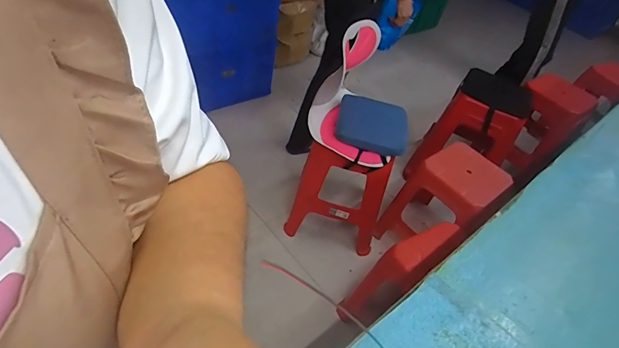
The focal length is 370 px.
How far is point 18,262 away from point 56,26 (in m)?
0.091

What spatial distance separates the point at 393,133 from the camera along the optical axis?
49.62 inches

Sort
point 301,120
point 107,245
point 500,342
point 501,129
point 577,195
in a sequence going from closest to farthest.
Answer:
1. point 107,245
2. point 500,342
3. point 577,195
4. point 501,129
5. point 301,120

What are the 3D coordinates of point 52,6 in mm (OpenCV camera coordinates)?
(-96, -62, 141)

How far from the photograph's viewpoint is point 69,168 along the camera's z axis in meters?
0.163

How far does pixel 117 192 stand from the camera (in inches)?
7.45

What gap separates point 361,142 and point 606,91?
1.438 metres

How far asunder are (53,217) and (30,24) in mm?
75

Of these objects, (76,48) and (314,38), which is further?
(314,38)

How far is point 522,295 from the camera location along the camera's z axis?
24.83 inches

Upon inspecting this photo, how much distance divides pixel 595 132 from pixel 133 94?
1192mm

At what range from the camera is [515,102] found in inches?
64.76

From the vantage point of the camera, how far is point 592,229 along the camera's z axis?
777 mm

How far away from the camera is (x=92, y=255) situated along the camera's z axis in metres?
0.176

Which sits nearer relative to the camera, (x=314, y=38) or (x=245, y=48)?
(x=245, y=48)

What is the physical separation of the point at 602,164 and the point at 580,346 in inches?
20.11

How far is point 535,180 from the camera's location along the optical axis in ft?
2.753

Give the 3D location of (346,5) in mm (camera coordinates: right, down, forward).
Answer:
(147, -669, 1499)

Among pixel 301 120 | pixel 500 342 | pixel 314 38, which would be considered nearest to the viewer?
pixel 500 342

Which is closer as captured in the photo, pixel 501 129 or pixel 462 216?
pixel 462 216

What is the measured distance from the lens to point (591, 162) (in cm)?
90.1

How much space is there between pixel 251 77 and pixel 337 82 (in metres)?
1.233

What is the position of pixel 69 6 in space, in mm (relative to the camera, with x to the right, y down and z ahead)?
(-90, -63, 143)
